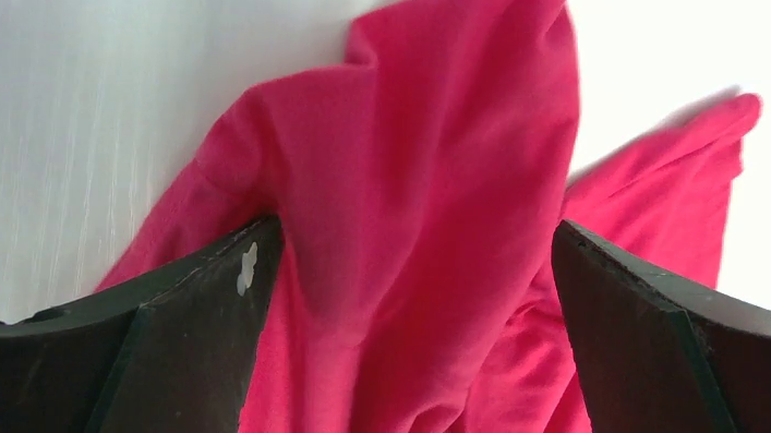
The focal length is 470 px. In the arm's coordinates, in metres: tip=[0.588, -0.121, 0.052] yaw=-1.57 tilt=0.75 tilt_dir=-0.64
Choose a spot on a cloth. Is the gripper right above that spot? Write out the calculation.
Cloth: at (398, 148)
Where the gripper would land: (409, 230)
Gap right in the image ≈ -0.002 m
Gap up in the image ≈ 0.027 m
Image right, in the arm's axes = (cos(yaw), sin(yaw)) = (cos(-1.57), sin(-1.57)) = (0.001, -1.000)
Image up, in the arm's axes = (-sin(yaw), cos(yaw)) = (1.000, 0.001)
Move = gap right · image right + gap up · image up = -0.002 · (0.001, -1.000) + 0.027 · (1.000, 0.001) = (0.027, 0.002) m
Goal = tip + move = (0.588, -0.121) + (0.027, 0.002) = (0.615, -0.119) m
Length of the move = √(0.027² + 0.002²) = 0.027 m
Lined up (within 0.02 m)? 0.027 ≥ 0.02, so no
